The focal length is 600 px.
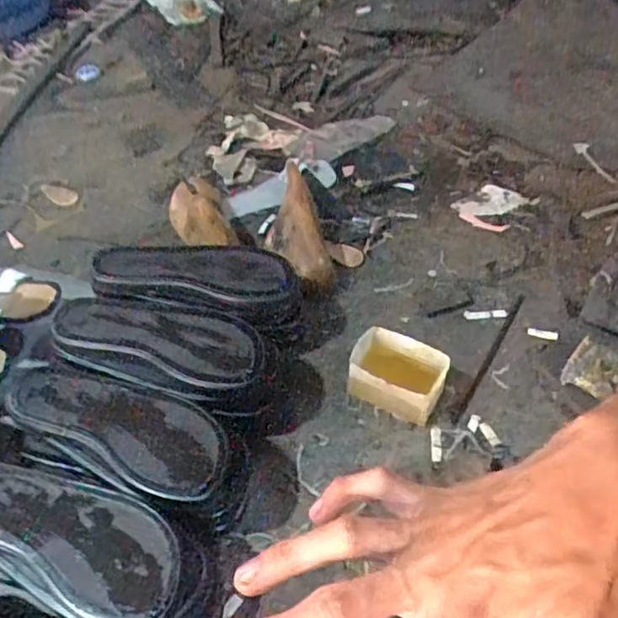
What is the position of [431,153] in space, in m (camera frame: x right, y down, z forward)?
(0.204, -0.259, 0.996)

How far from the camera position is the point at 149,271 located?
0.687 meters

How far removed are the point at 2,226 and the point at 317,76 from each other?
0.657 m

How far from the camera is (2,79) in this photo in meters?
1.231

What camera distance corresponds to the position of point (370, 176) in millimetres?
952

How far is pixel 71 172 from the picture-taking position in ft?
3.233

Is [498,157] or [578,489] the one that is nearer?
[578,489]

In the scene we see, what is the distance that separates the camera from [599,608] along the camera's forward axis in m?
0.231

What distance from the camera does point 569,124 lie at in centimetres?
109.4

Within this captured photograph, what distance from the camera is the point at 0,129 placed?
1102mm

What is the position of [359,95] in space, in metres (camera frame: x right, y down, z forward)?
(0.091, -0.382, 1.071)

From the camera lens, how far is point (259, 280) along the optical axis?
2.231 ft

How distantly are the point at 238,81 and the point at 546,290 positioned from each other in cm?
74.2

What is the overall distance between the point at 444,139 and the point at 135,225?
0.530 metres

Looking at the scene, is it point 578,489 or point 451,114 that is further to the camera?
point 451,114

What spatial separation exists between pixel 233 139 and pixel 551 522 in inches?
35.66

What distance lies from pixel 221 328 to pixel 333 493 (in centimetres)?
35.2

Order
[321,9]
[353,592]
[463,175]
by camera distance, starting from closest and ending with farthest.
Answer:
[353,592]
[463,175]
[321,9]

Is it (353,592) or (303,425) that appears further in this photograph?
(303,425)

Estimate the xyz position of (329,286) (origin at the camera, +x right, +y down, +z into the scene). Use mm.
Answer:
(26, -29, 767)

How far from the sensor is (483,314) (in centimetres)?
74.4

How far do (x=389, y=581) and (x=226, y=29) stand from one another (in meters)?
1.452

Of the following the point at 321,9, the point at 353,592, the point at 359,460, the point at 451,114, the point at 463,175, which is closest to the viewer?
the point at 353,592
